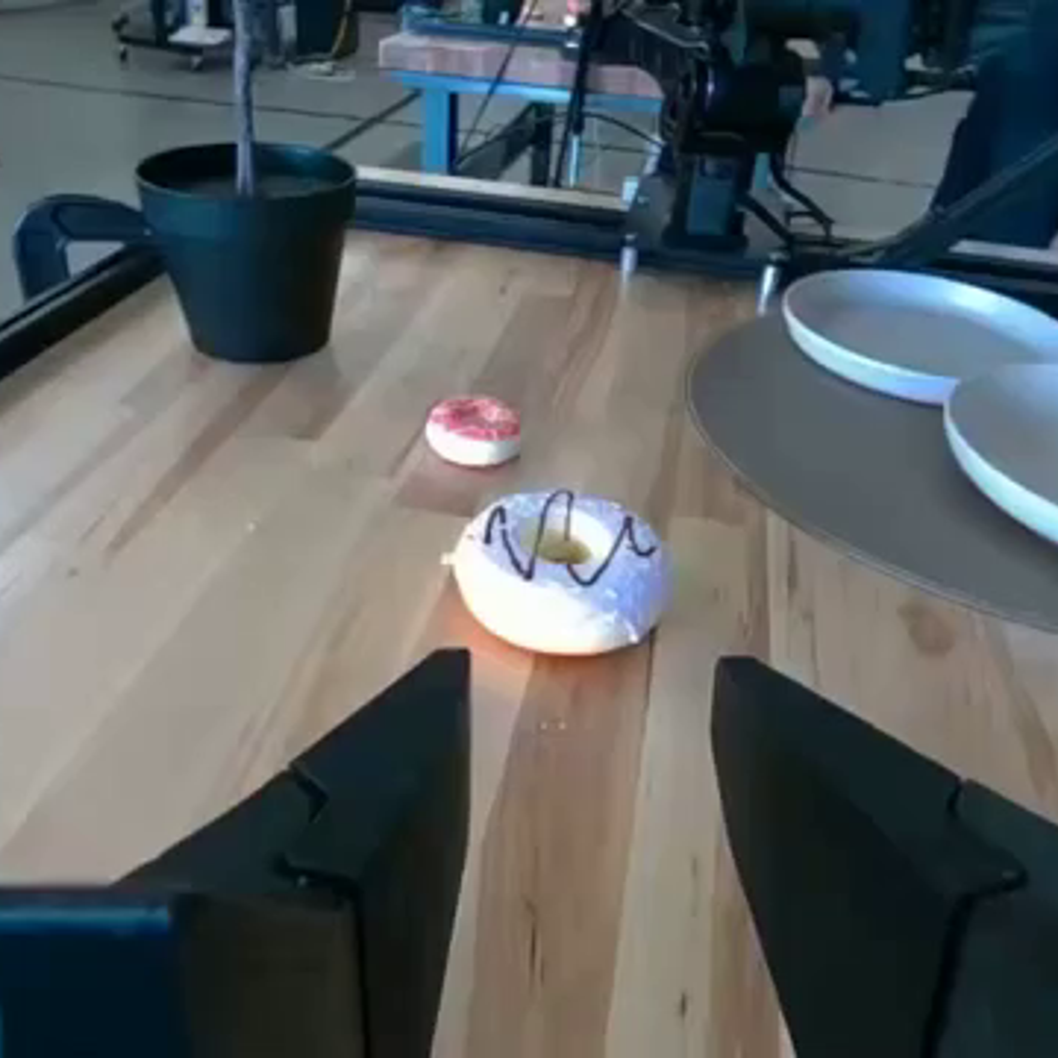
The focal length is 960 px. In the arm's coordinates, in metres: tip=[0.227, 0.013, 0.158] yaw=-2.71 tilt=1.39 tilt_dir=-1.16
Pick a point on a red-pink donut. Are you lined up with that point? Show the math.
Red-pink donut: at (471, 430)
Going straight down, the gripper lands: below the image
Gap right in the image ≈ -0.030 m
Gap up in the image ≈ 0.366 m
Image right, in the arm's axes = (cos(yaw), sin(yaw)) = (cos(-2.71), sin(-2.71)) = (-0.908, -0.418)
Image up, in the arm's axes = (-sin(yaw), cos(yaw)) = (0.418, -0.908)
Move = gap right × image right + gap up × image up = -0.030 × (-0.908, -0.418) + 0.366 × (0.418, -0.908) = (0.180, -0.320) m
Target = tip + move = (0.227, 0.013) + (0.180, -0.320) = (0.407, -0.307) m
Distance to move = √(0.180² + (-0.320)²) = 0.367 m
Lined up (within 0.02 m)? 0.367 ≥ 0.02, so no
